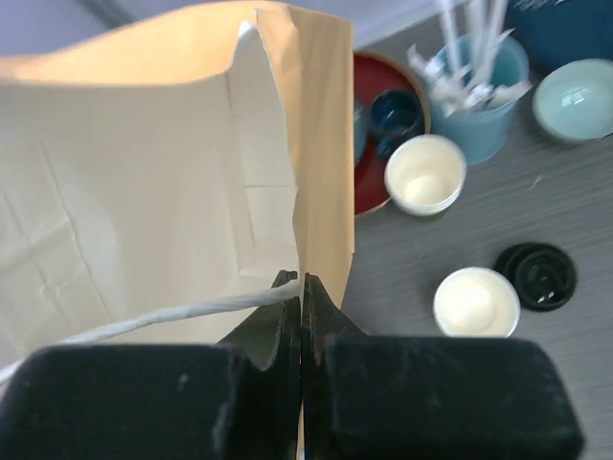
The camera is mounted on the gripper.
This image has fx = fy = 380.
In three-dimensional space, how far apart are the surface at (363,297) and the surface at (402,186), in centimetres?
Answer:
I'd say 20.4 centimetres.
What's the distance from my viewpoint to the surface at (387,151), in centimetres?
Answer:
57.7 centimetres from the camera.
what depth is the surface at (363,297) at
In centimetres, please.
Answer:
About 57.9 centimetres from the camera.
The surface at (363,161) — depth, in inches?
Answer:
I'd say 24.3 inches.
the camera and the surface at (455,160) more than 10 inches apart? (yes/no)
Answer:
Yes
